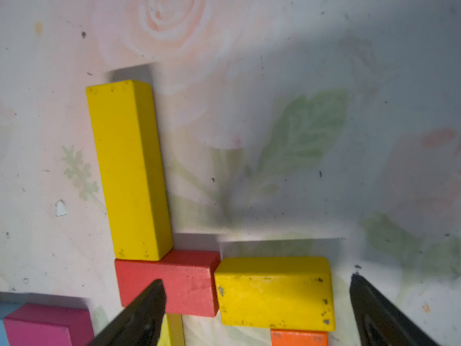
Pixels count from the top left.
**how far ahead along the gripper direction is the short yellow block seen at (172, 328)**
about 0.4 inches

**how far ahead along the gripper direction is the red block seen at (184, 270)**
about 0.6 inches

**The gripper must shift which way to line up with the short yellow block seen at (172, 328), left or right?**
left

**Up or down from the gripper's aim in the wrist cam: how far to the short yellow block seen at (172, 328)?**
2.1 inches down

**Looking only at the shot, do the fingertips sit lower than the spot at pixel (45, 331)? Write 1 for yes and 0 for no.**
0

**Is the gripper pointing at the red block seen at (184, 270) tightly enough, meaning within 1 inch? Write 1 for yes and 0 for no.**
0

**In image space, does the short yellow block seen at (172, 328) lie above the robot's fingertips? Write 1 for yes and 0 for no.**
0

